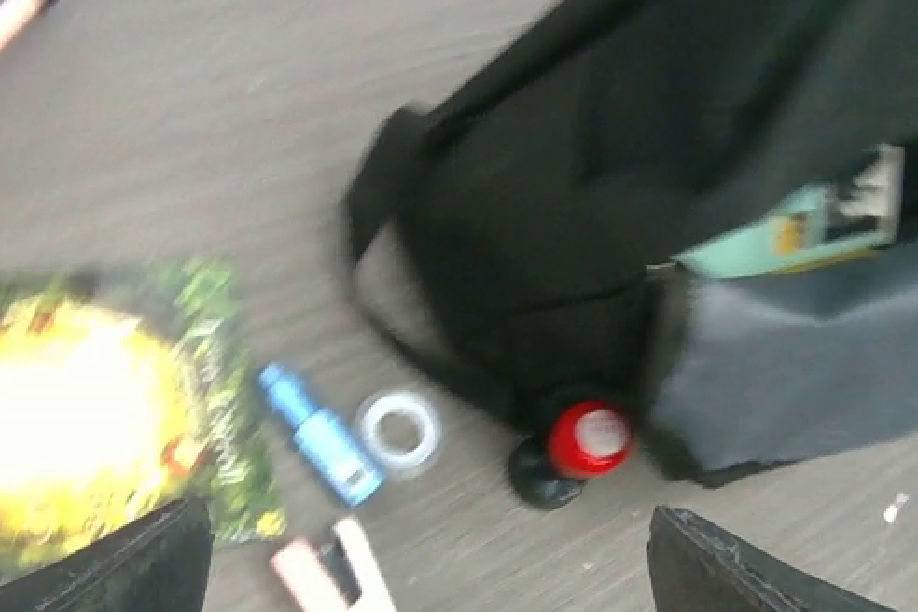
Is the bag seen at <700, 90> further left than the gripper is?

No.

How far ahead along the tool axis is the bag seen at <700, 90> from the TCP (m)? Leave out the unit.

0.175

